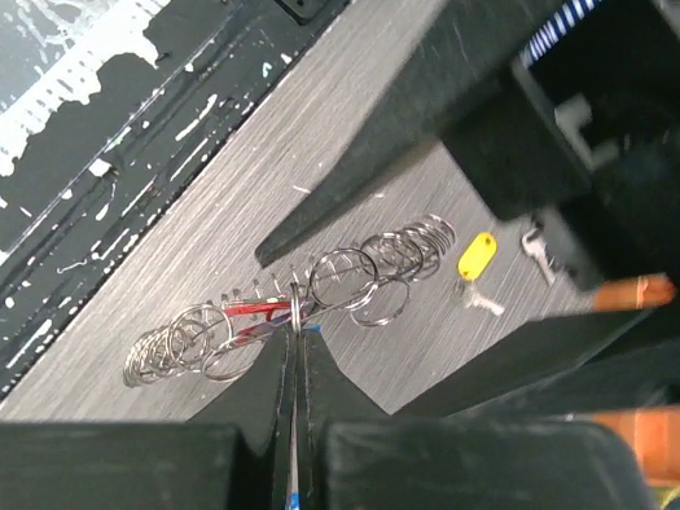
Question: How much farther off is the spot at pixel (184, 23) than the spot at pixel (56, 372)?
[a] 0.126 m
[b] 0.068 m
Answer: [b] 0.068 m

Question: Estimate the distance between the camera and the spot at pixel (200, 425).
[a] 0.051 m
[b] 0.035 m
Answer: [b] 0.035 m

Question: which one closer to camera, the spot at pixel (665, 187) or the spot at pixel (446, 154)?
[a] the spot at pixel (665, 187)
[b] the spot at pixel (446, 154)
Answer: [a] the spot at pixel (665, 187)

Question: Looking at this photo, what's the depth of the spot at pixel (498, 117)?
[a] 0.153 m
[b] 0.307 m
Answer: [a] 0.153 m

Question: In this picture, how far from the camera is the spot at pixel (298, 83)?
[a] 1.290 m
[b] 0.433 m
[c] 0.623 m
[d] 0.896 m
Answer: [b] 0.433 m

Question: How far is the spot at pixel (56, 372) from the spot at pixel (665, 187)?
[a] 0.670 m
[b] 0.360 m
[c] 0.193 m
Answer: [b] 0.360 m

